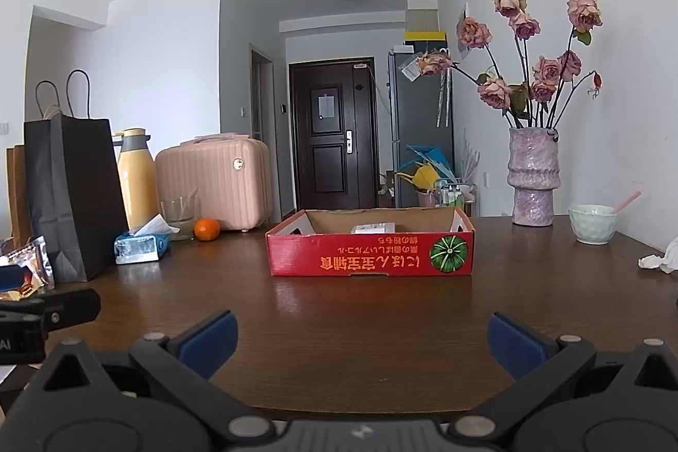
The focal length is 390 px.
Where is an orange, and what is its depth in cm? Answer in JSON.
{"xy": [206, 229], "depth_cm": 85.2}
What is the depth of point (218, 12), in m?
2.73
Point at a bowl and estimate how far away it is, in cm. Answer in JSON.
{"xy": [594, 221], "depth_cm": 65.8}
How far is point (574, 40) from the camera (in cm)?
89.0
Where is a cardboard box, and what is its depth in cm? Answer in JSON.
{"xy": [433, 243], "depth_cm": 56.1}
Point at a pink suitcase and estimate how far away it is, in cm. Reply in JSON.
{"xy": [226, 168], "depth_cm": 89.8}
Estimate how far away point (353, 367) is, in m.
0.34
